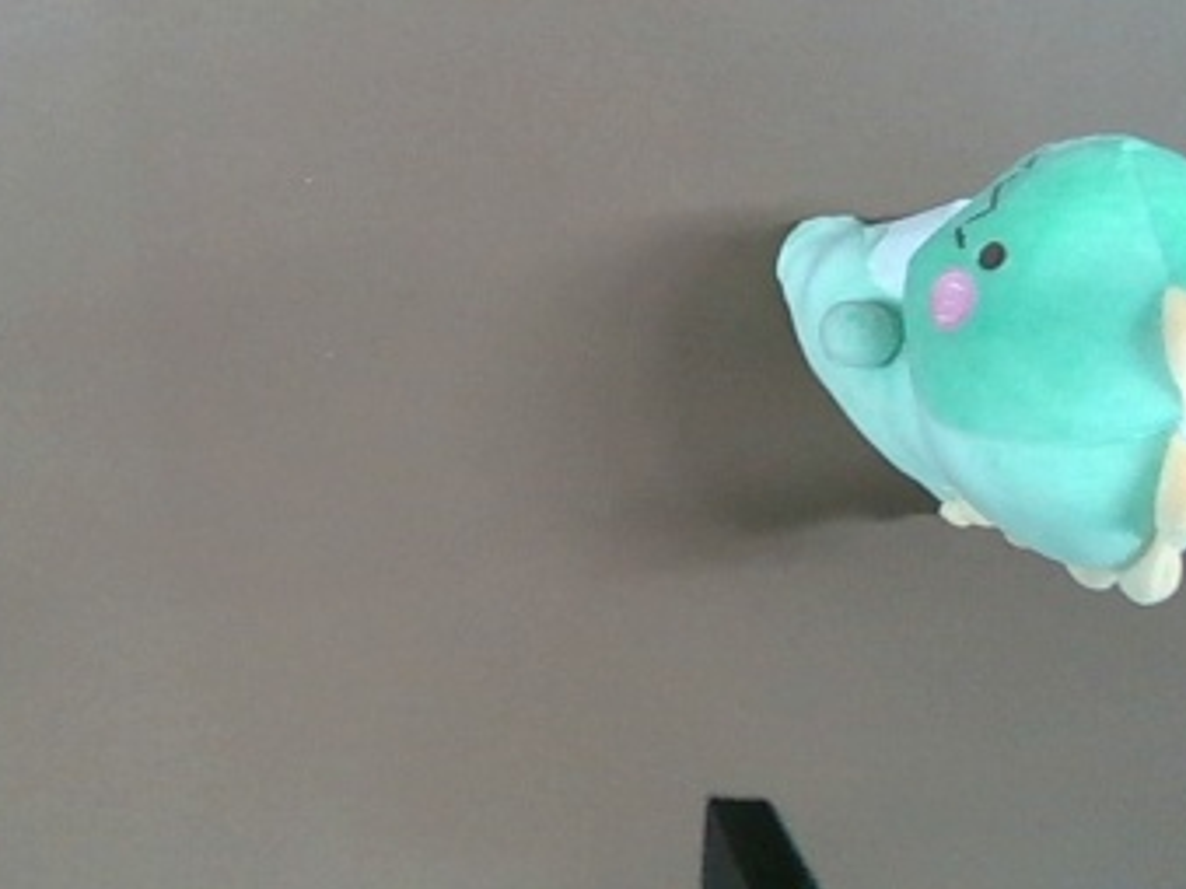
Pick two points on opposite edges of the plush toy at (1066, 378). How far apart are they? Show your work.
Physical span ≈ 12.7 cm
Opposite edges: (1004, 175), (1135, 600)
Span in pixels = √((1135 - 1004)² + (600 - 175)²) = 445 px
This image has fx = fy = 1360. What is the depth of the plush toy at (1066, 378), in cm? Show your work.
Depth = focal length × physical span / span in pixels = 1360 × 12.7 / 445 = 38.8 cm
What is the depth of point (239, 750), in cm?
57.5
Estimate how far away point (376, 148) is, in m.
0.523
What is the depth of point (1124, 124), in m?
0.519
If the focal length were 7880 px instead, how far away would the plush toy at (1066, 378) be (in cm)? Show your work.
Depth = focal length × physical span / span in pixels = 7880 × 12.7 / 445 = 224.9 cm
